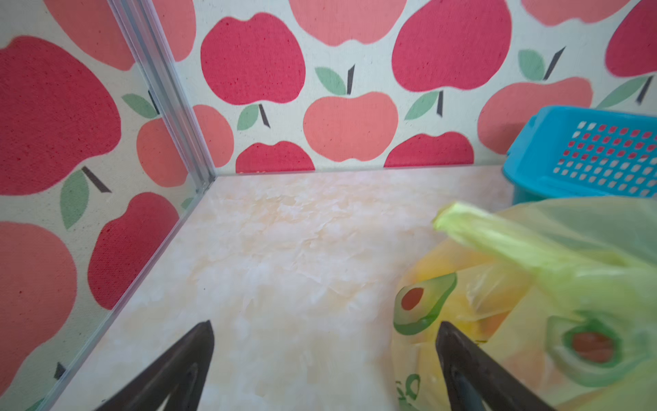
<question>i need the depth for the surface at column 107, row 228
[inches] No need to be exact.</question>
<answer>13 in</answer>
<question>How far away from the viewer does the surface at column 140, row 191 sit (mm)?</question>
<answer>385 mm</answer>
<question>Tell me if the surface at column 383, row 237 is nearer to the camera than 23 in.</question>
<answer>Yes</answer>
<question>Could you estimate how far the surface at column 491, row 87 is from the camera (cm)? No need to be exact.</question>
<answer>41 cm</answer>
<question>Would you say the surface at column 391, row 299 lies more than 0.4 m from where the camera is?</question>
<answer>No</answer>
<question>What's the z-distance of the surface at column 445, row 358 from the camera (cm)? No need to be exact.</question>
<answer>9 cm</answer>
